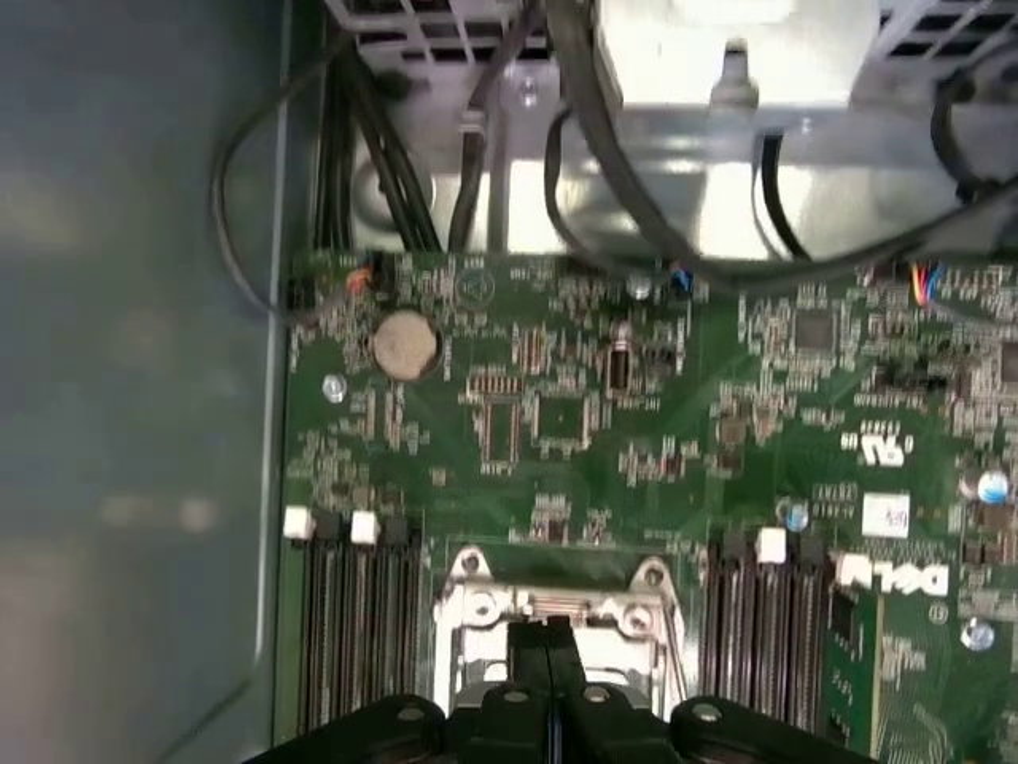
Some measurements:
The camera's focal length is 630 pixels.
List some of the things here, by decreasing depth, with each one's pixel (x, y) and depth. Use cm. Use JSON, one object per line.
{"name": "black cable", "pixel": [473, 153], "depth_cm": 21.1}
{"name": "black cable", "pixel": [373, 118], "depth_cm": 20.8}
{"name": "silver screw", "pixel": [528, 88], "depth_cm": 20.7}
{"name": "black cable", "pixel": [554, 139], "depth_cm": 20.6}
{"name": "silver screw", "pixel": [334, 387], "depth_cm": 20.1}
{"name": "black cable", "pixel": [770, 153], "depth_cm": 19.3}
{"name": "silver screw", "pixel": [640, 287], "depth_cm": 19.1}
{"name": "black memory slot", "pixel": [710, 639], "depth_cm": 18.6}
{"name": "black memory slot", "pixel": [775, 583], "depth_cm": 18.2}
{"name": "black cable", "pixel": [958, 86], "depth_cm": 18.1}
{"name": "black memory slot", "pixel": [738, 570], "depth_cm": 18.1}
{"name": "silver screw", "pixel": [979, 635], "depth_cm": 18.0}
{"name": "green motherboard", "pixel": [797, 506], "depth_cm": 18.0}
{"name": "black memory slot", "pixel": [810, 567], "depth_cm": 17.2}
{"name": "black cable", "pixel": [568, 32], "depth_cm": 12.3}

